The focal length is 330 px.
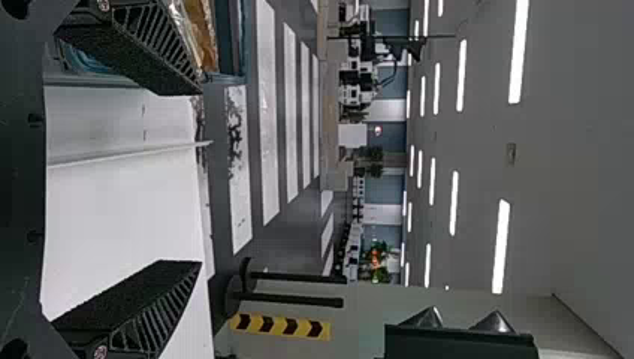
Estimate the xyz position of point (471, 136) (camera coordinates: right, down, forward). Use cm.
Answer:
(252.7, -67.4, 528.3)

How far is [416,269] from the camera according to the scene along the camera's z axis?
1020.5 centimetres

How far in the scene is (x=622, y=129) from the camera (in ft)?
6.99

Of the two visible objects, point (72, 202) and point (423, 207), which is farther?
point (423, 207)

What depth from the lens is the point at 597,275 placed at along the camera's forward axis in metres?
2.31

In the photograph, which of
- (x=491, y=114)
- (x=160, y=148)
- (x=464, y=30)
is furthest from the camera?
(x=464, y=30)

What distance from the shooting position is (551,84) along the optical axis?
9.765ft

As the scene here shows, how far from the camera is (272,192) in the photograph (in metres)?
3.58

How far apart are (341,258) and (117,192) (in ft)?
31.18

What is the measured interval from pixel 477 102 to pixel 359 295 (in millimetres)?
3770

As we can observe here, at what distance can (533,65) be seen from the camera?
331.9cm

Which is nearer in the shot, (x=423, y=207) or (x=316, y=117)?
(x=316, y=117)

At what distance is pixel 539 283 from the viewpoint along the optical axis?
3070 millimetres

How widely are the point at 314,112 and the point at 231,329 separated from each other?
13.640 ft

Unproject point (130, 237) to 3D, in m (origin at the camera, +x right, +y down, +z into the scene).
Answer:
(-0.269, 0.085, 0.466)

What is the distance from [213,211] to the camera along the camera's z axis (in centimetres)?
224.9

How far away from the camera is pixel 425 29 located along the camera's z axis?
9.43 m

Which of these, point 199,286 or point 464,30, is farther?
point 464,30

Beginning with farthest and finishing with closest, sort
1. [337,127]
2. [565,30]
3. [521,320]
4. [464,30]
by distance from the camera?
1. [337,127]
2. [464,30]
3. [565,30]
4. [521,320]

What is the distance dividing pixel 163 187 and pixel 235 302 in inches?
89.33

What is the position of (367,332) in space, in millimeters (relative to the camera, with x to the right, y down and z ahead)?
(365, 1133, 2361)

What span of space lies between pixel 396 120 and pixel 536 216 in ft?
35.30

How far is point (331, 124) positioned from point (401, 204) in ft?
24.79
